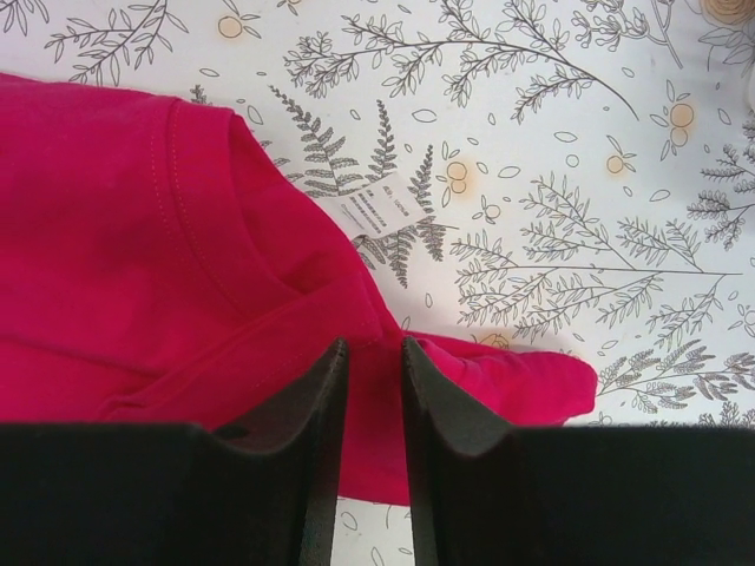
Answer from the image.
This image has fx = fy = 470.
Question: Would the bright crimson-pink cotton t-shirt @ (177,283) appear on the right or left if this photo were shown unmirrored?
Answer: Left.

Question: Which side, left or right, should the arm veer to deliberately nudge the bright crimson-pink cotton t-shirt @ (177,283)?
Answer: Left.

